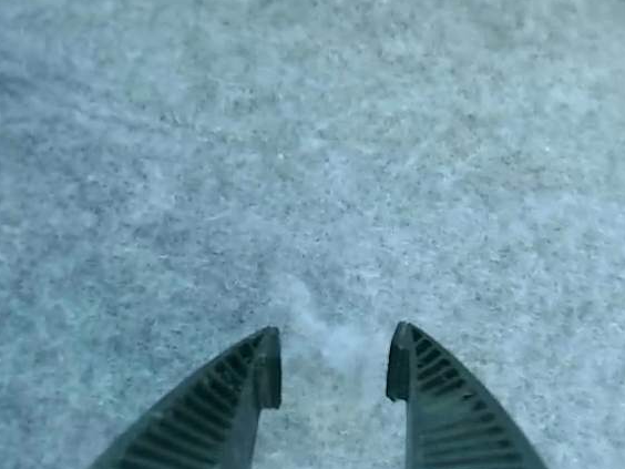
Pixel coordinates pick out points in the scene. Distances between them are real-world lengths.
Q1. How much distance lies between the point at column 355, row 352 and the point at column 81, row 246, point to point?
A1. 8.7 cm

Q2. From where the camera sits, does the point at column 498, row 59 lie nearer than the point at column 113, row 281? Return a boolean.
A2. false

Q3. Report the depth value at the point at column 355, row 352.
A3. 15.2 cm

